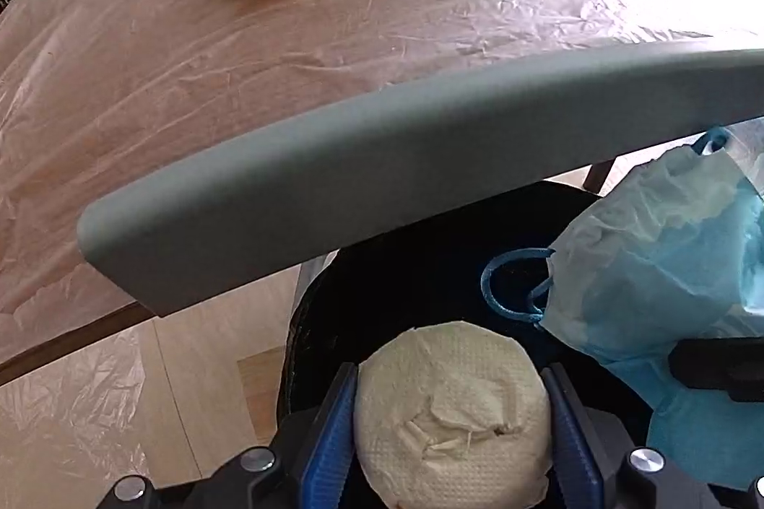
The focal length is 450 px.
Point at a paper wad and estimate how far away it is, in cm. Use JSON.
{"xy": [453, 428], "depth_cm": 9.2}
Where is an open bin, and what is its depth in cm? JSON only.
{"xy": [308, 334], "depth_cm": 20.1}
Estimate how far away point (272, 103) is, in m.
0.104
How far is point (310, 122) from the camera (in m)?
0.077
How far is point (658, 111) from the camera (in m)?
0.107
